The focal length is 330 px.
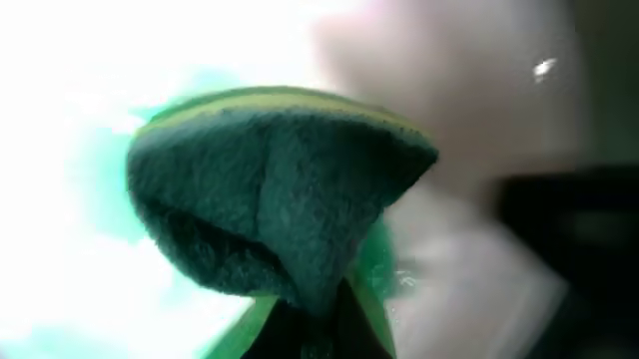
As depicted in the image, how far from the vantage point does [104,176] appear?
0.293 feet

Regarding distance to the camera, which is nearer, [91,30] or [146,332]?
[91,30]

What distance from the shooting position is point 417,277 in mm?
122

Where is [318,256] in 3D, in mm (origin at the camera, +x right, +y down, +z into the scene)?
(-1, 19, 79)

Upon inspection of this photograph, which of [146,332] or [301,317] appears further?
[146,332]

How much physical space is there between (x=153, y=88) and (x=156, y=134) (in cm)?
1.2

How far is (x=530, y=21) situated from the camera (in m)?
0.103

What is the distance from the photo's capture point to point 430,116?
10.5 centimetres

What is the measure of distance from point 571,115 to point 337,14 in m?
0.094

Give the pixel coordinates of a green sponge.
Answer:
[271,188]

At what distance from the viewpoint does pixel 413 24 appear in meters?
0.095

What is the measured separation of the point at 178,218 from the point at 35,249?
44 millimetres

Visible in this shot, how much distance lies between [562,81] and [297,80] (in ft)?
0.308

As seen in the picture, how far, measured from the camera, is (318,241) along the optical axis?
79 millimetres

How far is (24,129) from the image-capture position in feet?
0.268

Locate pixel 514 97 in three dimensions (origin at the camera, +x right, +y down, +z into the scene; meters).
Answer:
(0.067, -0.029, 0.110)

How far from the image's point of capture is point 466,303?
0.136 meters
